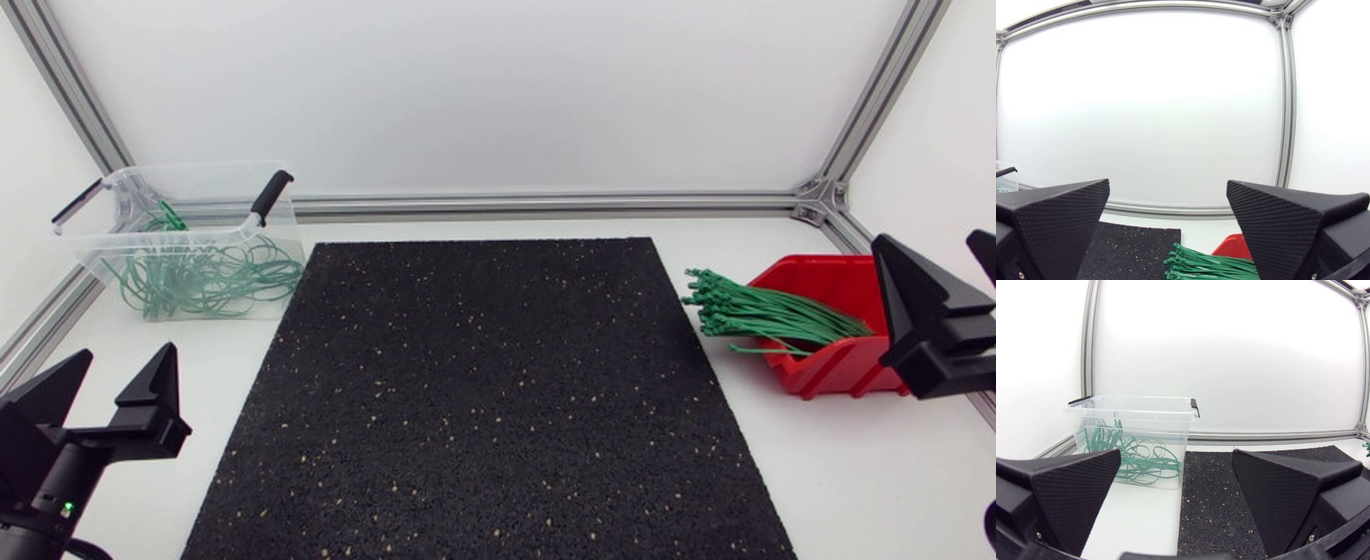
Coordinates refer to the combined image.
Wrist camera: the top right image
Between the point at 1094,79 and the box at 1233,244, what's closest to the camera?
The box at 1233,244

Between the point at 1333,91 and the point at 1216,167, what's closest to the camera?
The point at 1333,91

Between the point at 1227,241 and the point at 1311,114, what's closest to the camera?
The point at 1227,241

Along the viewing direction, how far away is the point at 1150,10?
Approx. 582 mm

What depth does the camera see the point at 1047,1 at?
Approx. 441 mm

